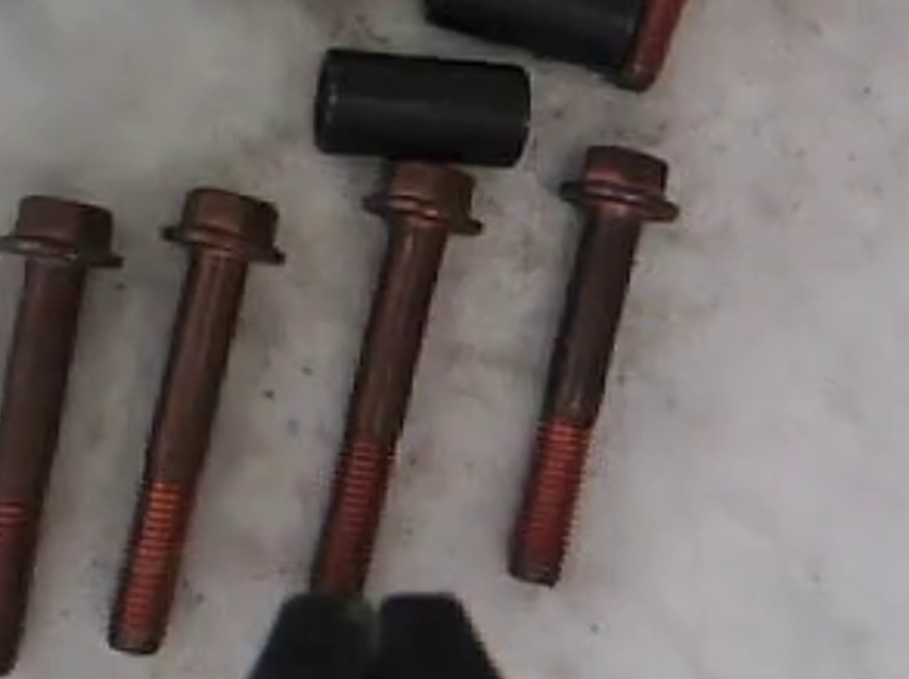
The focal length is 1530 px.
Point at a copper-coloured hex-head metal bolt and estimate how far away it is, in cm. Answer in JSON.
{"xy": [618, 190], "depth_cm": 24.2}
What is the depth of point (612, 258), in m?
0.244
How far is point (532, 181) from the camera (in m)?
0.255
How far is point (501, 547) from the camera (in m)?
0.248
